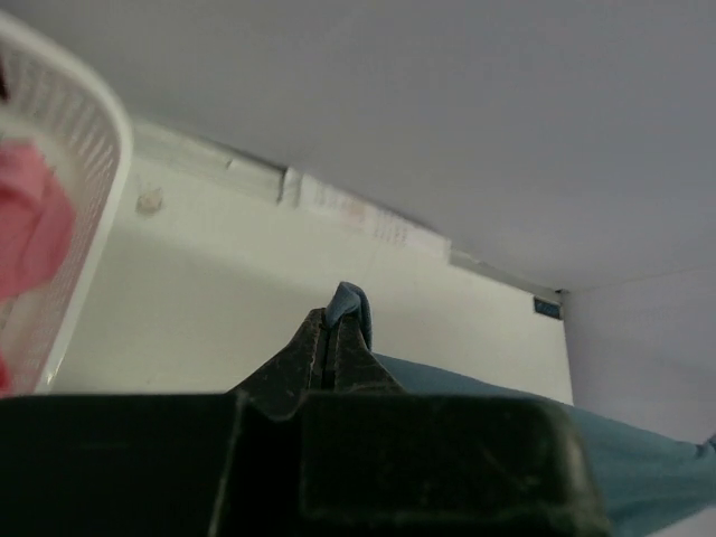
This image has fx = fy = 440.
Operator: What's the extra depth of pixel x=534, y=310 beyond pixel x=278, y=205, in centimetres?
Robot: 32.6
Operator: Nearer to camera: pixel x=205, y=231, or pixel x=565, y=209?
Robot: pixel x=205, y=231
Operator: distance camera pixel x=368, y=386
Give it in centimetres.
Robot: 8.5
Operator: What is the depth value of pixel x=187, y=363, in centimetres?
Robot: 42.0
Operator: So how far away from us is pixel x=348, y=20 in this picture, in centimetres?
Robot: 35.0
